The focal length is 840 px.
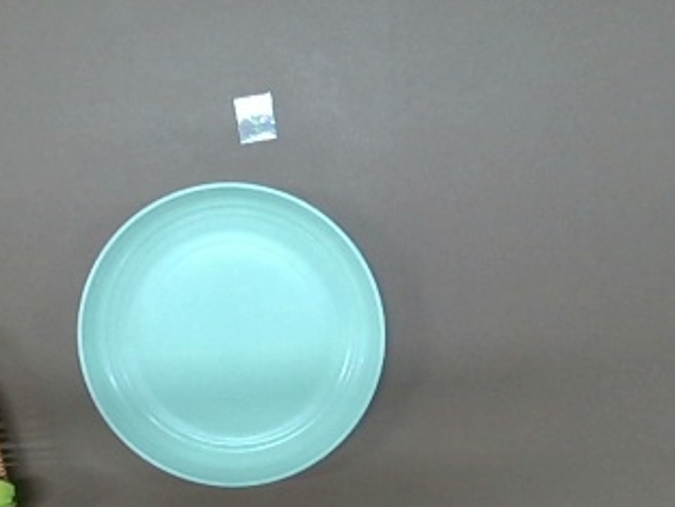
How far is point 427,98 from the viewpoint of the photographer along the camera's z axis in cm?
55.8

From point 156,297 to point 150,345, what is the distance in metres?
0.032

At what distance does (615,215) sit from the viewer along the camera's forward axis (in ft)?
1.867

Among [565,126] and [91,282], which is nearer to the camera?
[91,282]

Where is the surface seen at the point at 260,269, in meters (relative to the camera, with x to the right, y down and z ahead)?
(-0.052, 0.011, 0.553)

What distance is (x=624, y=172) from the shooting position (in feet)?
1.862

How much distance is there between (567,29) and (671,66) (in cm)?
7.0

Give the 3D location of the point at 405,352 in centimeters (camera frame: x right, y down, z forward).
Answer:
(4.4, 6.7, 56.6)

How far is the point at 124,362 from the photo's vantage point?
1.785ft

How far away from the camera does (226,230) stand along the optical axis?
0.549 meters

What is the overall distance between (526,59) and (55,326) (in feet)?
1.163

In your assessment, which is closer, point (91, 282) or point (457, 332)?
point (91, 282)

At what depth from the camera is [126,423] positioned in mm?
540

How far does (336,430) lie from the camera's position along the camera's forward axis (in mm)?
543

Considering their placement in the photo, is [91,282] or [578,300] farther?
[578,300]

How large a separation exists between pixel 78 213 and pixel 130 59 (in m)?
0.106

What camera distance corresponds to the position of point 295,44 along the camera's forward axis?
0.551 metres

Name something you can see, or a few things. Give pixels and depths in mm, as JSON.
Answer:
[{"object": "small white tag", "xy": [256, 118], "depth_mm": 552}]
